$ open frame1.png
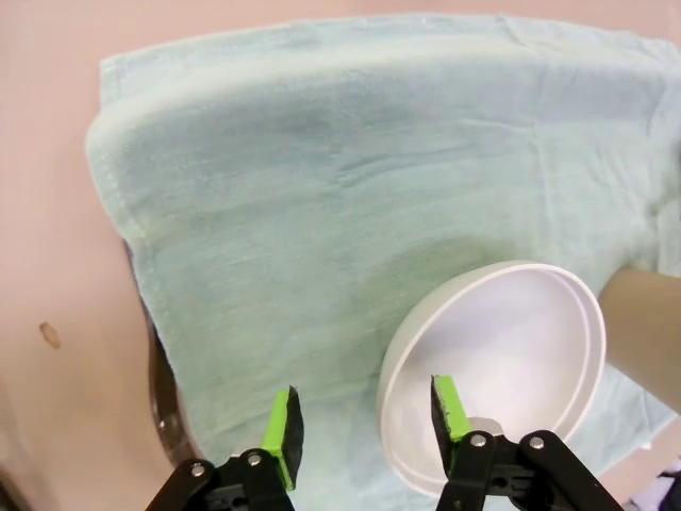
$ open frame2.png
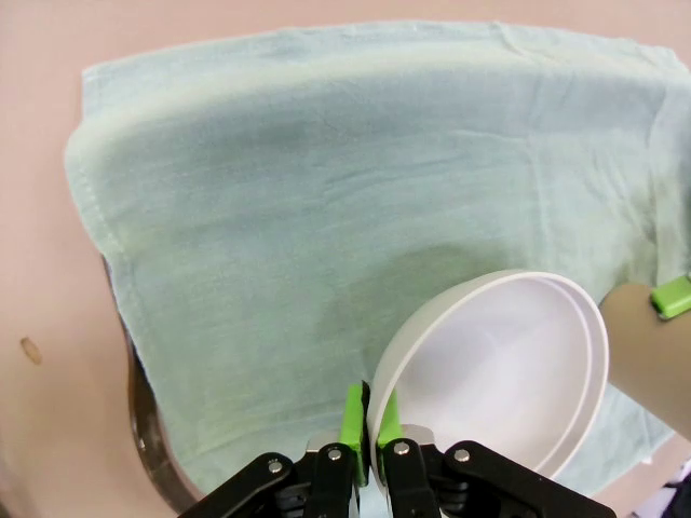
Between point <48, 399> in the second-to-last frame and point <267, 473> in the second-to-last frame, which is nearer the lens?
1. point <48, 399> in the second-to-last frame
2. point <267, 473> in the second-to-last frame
2

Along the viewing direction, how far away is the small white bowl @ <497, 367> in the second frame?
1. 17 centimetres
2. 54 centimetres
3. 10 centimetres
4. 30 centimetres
1

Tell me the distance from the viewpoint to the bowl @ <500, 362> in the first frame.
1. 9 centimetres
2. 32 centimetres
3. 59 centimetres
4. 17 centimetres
4

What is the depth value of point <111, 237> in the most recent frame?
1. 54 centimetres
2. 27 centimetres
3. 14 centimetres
3

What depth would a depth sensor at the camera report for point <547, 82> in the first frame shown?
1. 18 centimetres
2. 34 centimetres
1

